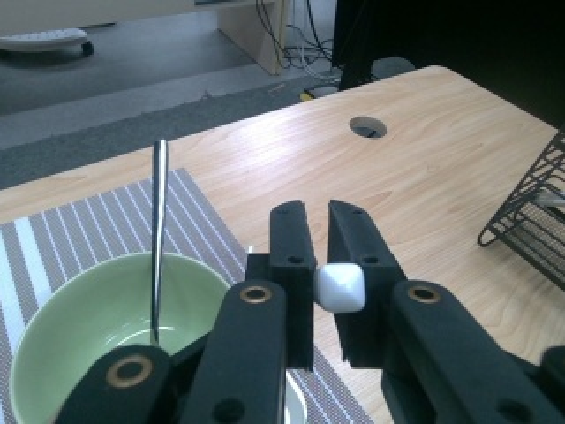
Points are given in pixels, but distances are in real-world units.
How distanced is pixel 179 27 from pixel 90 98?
0.785 metres

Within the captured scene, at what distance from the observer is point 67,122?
1.372 metres

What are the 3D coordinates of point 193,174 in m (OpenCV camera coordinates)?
(-0.094, -0.040, 0.402)

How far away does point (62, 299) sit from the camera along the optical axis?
8.72 inches

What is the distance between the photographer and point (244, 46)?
1.910 meters

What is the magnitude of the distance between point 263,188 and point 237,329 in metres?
0.340

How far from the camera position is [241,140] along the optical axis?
0.451 m

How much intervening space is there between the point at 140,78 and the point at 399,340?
179.7cm

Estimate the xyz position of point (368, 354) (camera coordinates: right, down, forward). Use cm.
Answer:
(1.8, 3.0, 8.0)

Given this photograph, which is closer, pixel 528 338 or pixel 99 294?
pixel 99 294

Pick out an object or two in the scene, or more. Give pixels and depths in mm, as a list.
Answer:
- green bowl (87,333): 236 mm
- white chopstick (341,287): 76 mm
- dark chopstick (159,230): 244 mm

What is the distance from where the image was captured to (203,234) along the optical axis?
348 mm

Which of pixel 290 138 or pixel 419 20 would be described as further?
pixel 419 20

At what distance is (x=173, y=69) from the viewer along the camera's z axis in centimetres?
172.4

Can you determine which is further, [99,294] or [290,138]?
[290,138]

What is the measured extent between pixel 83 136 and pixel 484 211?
132.6 centimetres

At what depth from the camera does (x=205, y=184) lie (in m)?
0.393

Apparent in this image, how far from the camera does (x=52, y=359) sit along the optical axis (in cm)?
21.3
